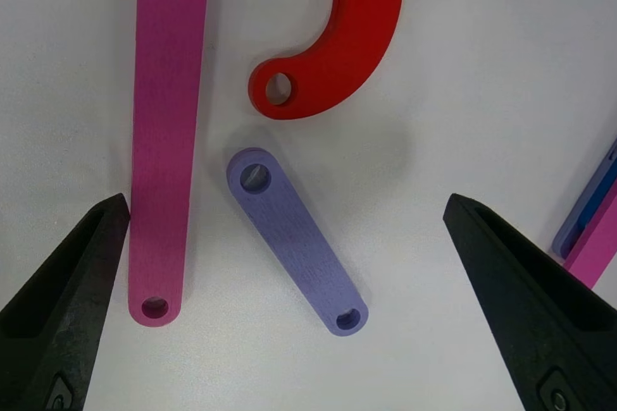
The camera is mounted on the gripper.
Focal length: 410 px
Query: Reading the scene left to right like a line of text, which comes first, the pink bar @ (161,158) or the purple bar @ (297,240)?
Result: The pink bar.
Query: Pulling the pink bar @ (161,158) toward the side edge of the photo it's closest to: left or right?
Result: Left.
